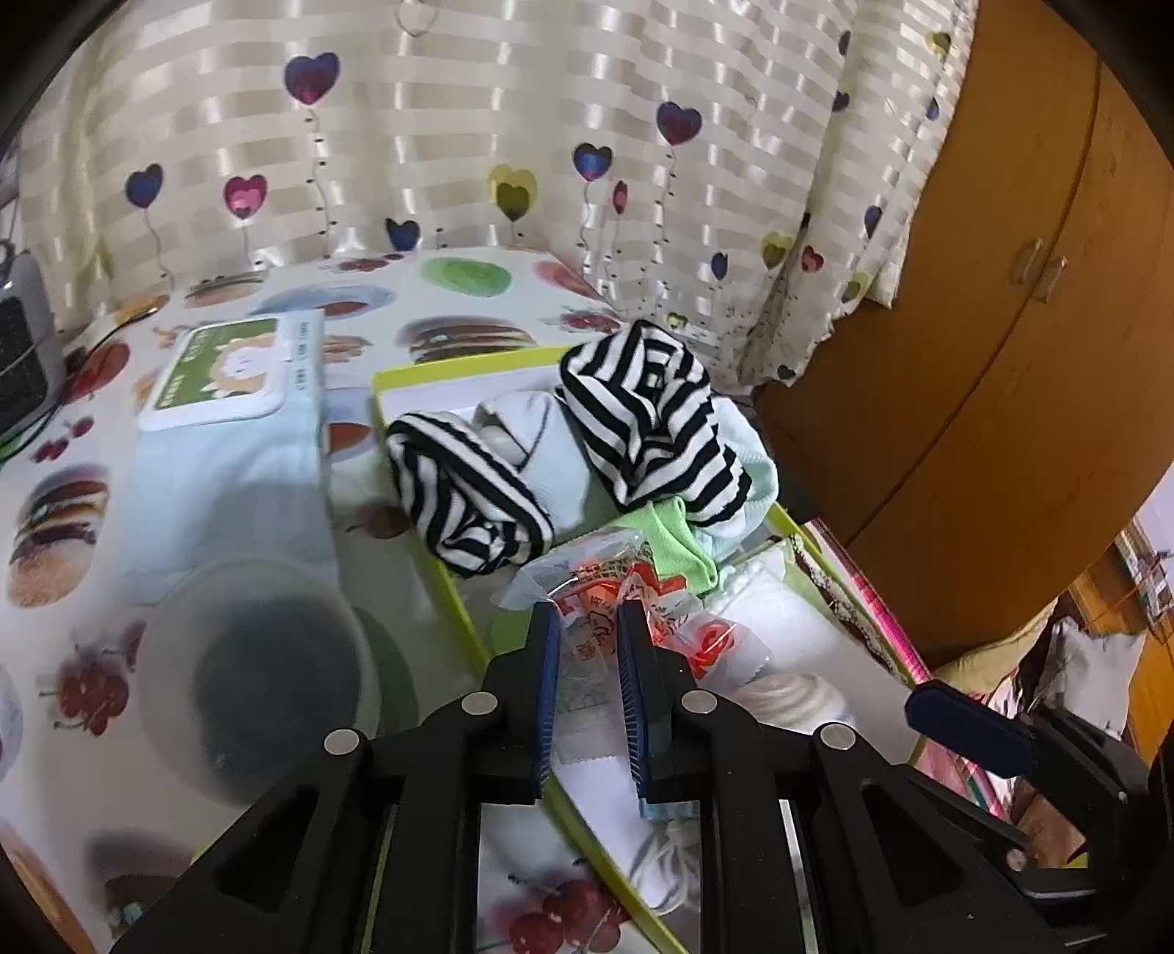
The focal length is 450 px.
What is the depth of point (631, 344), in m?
0.174
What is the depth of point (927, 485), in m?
0.686
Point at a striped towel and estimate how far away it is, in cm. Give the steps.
Position in the image: (470, 508)
Opposite edges: (414, 524), (505, 461)
Size in the image = √((505 - 414)² + (524 - 461)²) = 111 px
Real size ≈ 3.7 cm
Depth = focal length · real size / size in the image = 450 · 3.7 / 111 = 15.0 cm
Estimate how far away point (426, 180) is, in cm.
38.1
